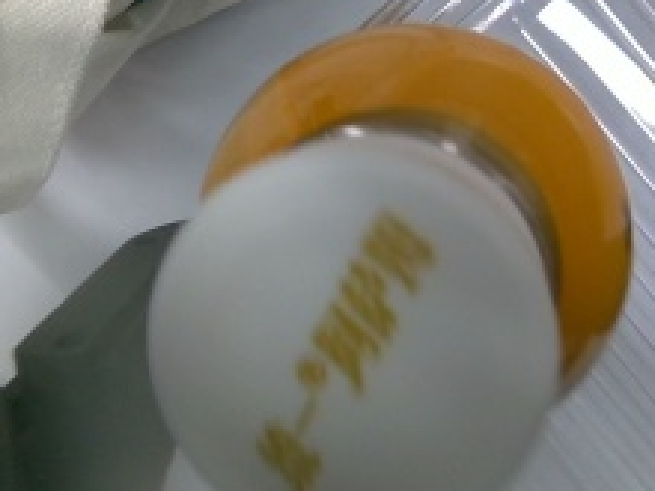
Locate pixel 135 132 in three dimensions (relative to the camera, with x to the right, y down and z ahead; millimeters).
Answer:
(-66, -40, 230)

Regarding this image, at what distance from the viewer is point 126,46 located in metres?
0.160

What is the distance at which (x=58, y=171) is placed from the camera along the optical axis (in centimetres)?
23.9

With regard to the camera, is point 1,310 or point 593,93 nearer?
point 593,93

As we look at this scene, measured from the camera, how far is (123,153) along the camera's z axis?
0.232m

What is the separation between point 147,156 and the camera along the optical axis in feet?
0.757

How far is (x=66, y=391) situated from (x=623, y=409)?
0.193 metres

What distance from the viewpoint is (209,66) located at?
0.724 feet

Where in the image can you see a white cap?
(382,337)

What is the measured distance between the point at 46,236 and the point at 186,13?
0.096 metres

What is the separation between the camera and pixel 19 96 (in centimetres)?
12.0

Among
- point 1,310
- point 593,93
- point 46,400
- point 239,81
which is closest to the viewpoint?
point 46,400

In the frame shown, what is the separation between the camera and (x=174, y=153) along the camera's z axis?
0.228 metres

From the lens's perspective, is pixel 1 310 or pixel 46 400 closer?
pixel 46 400

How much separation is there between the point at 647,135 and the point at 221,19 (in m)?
0.144

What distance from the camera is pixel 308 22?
8.30 inches

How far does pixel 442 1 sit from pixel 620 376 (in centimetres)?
13.6

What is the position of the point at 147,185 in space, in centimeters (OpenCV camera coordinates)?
(-6.3, -2.1, 23.3)
